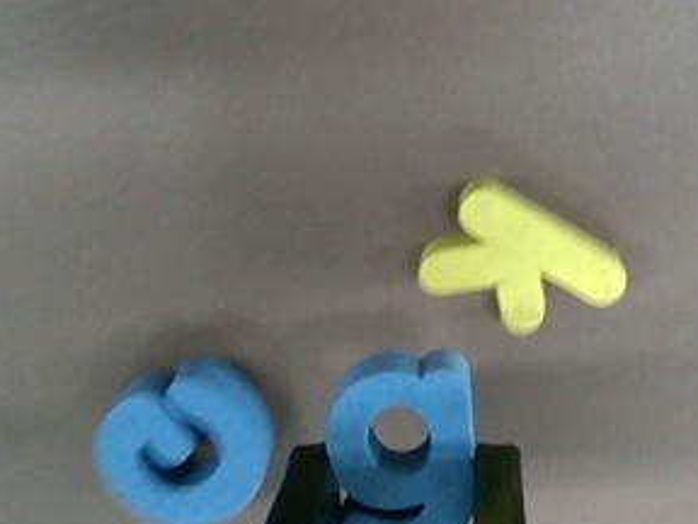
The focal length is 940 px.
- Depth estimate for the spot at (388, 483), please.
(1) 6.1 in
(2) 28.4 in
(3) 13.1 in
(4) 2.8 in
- 1
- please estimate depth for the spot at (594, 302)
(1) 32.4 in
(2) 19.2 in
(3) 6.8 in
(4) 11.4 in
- 3
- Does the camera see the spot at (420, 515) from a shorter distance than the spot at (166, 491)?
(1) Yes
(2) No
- 1
